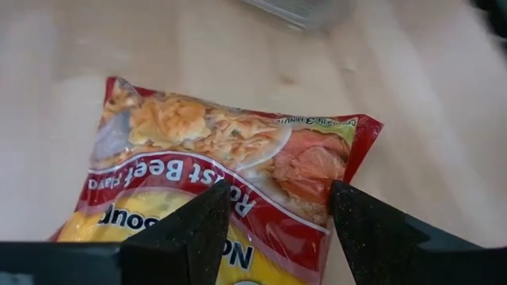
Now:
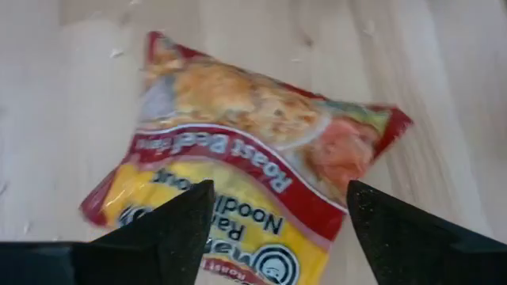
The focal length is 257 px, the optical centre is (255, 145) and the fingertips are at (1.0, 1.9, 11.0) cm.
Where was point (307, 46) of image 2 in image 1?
[287, 84]
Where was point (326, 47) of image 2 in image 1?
[307, 83]
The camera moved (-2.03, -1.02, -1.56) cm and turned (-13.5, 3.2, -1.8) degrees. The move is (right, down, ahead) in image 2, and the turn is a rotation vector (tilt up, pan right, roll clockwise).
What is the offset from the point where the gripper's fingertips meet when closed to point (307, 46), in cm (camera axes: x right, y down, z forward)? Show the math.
Match in image 1: (287, 84)
Lens distortion: small
Without the rotation = (287, 84) rotated by (13.5, -3.2, 1.8) degrees = (278, 16)
Disparity in y = 16 - 46 = -30 px
Pixels from centre = 16 - 145 = -129 px
Depth = (focal length * move down - pixels from centre * move ahead) / disparity = (257 * (-1.02) - (-129) * (-1.56)) / (-30) = (-262.14 - 201.24) / (-30) = -463.38 / (-30) = 15.4 cm
Right of the camera = (x - centre x) * depth / focal length = (307 - 255) * 15.4 / 257 = 3.1 cm
Down from the camera = (y - centre y) * depth / focal length = (46 - 145) * 15.4 / 257 = -5.9 cm
From the fingertips = (right, down, depth) - fingertips = (3.1, -5.9, 15.4) - (1.0, 1.9, 11.0) = (2.1, -7.8, 4.4) cm
Between the fingers? no
